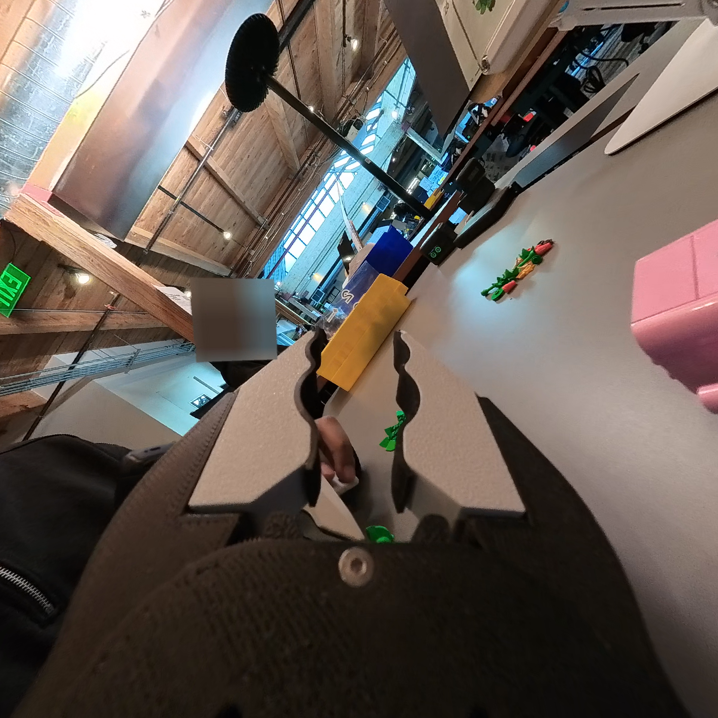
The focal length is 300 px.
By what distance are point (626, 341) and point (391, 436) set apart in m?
0.166

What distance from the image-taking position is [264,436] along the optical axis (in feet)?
0.257

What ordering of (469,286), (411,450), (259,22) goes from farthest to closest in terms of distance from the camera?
(259,22)
(469,286)
(411,450)

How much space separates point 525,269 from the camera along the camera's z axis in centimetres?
27.8

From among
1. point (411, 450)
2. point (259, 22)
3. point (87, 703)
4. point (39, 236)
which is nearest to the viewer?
point (87, 703)

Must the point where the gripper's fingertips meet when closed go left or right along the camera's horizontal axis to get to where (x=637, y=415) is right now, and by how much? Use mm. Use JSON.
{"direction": "right", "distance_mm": 106}

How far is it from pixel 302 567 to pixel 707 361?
122 millimetres

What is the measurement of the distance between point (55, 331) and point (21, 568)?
435.9 centimetres

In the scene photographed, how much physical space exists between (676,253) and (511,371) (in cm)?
11.0

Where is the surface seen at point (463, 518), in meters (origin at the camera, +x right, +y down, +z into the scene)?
(0.022, 0.033, 0.063)

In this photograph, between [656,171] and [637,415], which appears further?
[656,171]

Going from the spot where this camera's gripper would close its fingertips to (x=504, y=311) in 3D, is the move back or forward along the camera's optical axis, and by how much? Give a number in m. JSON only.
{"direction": "forward", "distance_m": 0.117}

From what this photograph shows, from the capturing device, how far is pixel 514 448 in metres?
0.076

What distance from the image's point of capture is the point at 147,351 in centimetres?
478.1

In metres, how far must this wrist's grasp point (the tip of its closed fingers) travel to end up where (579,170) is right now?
0.353

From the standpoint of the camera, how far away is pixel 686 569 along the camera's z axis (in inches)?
3.14

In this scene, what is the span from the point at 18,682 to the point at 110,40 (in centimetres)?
285.9

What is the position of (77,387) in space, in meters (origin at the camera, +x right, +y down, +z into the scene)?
(-3.634, 0.374, 3.885)

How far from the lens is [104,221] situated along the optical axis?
215.3 cm

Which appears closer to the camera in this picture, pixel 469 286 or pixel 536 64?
pixel 469 286

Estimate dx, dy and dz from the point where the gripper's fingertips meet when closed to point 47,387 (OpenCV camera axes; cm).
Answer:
(-401.6, 38.8, 372.9)

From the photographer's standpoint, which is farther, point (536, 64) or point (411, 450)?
point (536, 64)

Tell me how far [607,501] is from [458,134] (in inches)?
127.84

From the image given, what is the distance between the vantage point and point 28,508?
27.9 centimetres

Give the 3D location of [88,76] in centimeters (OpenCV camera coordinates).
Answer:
(-160.3, -167.0, 178.3)

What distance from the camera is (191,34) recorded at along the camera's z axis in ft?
6.707

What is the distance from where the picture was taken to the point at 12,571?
23.6 cm
